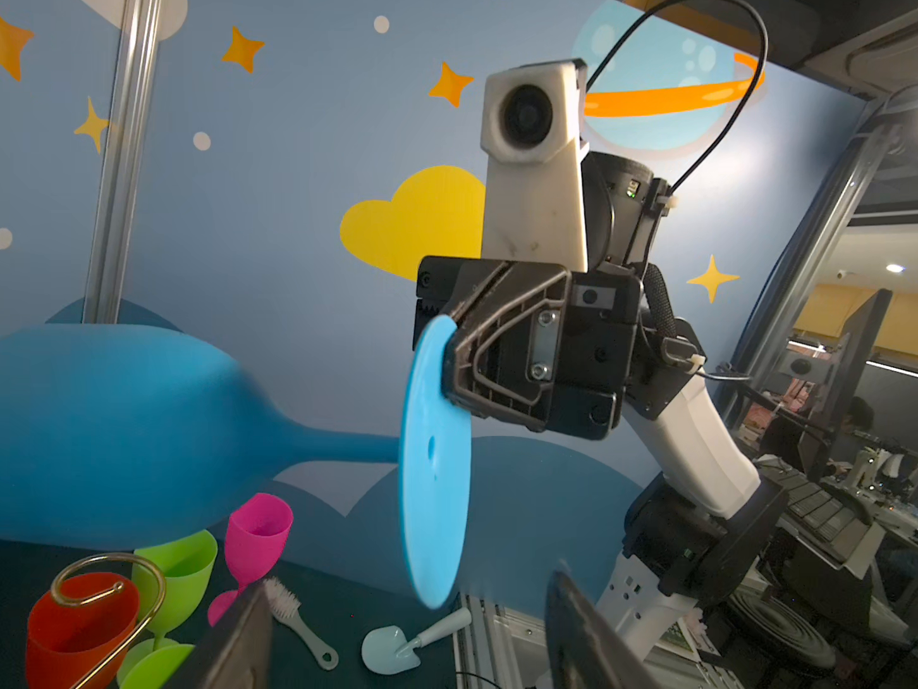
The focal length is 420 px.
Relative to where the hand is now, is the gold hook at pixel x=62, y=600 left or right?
left
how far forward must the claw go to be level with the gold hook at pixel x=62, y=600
roughly 7.1 in
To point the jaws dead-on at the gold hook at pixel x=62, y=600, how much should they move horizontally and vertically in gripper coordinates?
left: 12.1 in, down: 10.8 in
